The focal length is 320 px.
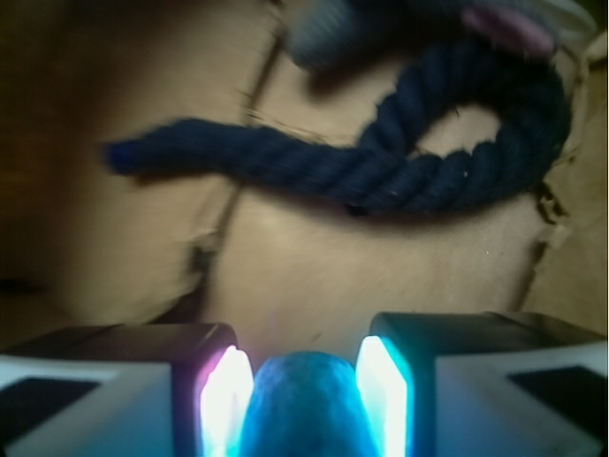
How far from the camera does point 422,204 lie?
0.08m

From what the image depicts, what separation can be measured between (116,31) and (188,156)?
0.272ft

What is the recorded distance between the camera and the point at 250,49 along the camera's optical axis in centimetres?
11.3

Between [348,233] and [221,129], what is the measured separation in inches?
2.10

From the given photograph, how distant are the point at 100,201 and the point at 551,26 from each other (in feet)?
0.53

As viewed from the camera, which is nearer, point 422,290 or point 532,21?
point 532,21

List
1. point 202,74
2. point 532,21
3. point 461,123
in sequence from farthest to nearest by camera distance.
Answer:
point 202,74, point 461,123, point 532,21

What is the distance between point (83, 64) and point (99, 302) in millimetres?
107

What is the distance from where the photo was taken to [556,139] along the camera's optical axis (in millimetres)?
79

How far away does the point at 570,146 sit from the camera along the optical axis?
0.08 metres

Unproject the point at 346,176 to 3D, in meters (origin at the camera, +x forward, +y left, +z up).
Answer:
(0.084, -0.015, 0.015)

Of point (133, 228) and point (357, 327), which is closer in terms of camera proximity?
point (357, 327)

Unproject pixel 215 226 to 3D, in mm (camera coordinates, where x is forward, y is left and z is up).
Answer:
(112, 26, 3)

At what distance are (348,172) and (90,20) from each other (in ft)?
0.46

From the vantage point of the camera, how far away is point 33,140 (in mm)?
130

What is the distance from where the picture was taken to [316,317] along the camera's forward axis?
0.11m

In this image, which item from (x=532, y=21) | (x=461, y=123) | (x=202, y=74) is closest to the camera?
(x=532, y=21)

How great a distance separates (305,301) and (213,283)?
0.114 ft

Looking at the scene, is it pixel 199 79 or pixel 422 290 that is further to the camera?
pixel 199 79

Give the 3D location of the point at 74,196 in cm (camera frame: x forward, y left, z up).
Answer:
(13.2, 9.4, 1.6)

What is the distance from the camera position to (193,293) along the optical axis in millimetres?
115

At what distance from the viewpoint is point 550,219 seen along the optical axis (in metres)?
0.09

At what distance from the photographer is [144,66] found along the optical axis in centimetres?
12.7
